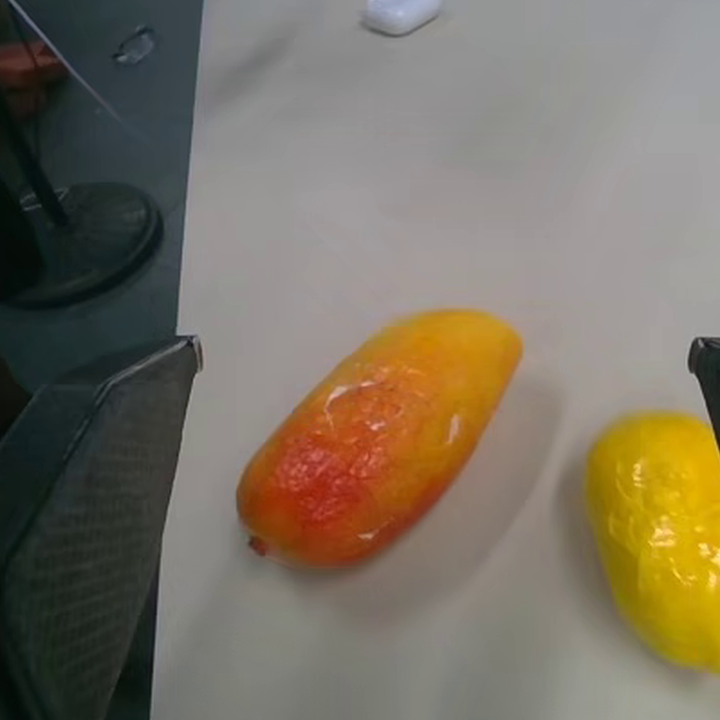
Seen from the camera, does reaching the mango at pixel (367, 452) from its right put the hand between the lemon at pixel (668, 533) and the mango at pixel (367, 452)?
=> Yes
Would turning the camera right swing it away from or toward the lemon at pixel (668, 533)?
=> Toward
